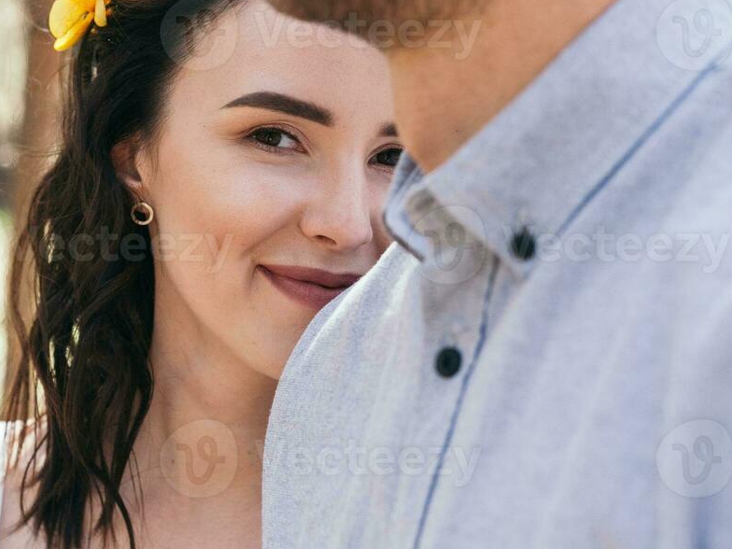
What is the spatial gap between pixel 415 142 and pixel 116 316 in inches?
57.8

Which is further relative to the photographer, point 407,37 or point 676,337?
point 407,37

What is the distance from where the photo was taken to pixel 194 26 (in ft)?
7.72

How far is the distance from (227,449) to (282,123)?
0.67 meters

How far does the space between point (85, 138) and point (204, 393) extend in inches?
21.5

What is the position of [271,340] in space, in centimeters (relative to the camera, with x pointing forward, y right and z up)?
(218, -16, -11)

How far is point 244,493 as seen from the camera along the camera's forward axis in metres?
2.47

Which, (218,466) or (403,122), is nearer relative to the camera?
(403,122)

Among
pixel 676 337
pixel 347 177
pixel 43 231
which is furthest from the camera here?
pixel 43 231

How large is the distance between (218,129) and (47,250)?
639mm

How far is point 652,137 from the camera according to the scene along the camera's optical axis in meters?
1.08

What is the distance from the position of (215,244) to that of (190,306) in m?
0.19

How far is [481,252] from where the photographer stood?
3.86 ft

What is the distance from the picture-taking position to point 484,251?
1176 millimetres

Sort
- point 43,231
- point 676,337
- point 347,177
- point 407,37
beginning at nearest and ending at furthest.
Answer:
1. point 676,337
2. point 407,37
3. point 347,177
4. point 43,231

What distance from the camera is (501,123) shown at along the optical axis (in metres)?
1.14

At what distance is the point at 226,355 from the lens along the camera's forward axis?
2.45m

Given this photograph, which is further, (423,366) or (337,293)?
(337,293)

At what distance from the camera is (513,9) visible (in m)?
1.13

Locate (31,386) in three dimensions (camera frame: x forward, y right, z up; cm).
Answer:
(277, -73, -24)

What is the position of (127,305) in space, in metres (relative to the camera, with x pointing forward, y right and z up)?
(2.59, -0.48, -0.06)

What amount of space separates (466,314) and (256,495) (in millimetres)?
1395

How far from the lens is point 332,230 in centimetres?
211
